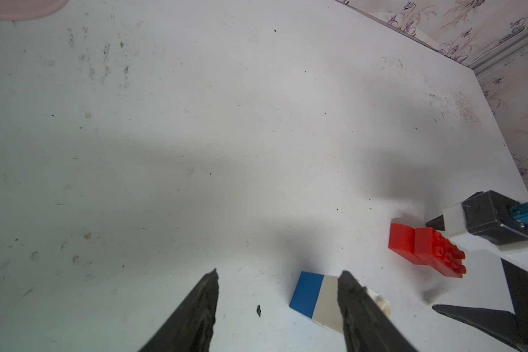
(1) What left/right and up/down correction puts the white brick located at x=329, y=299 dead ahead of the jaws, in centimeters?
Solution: 3.7cm to the right and 6.4cm down
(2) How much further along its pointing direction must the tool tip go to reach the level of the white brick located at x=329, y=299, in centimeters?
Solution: 3.2cm
